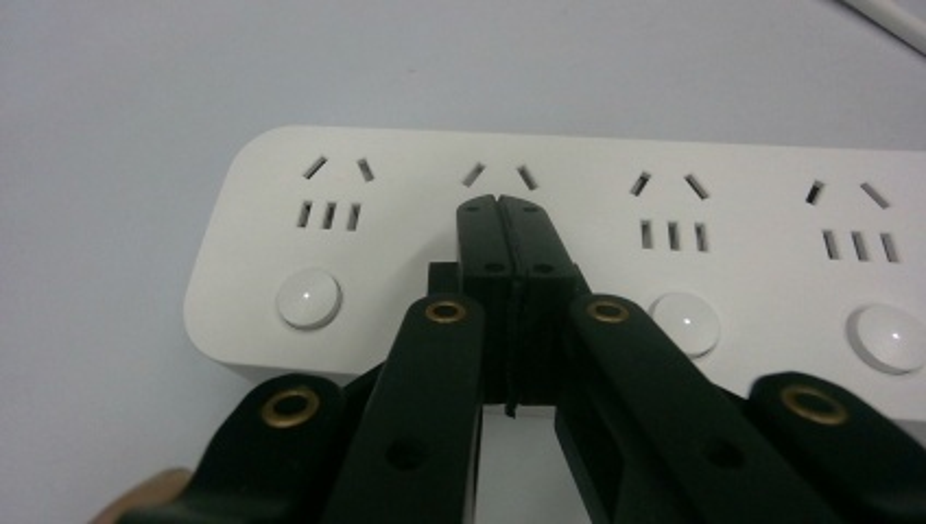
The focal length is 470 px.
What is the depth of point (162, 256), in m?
0.152
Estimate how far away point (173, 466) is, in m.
0.124
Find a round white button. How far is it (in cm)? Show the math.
Location: (309, 298)
Endpoints: (286, 323), (330, 278)
Size in the image = sqrt((330 - 286)^2 + (323 - 278)^2) = 63 px
Physical size: about 1.4 cm
Distance from the camera = focal length * physical size / size in the image = 470 * 1.4 / 63 = 10.4 cm
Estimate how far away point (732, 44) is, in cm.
17.9
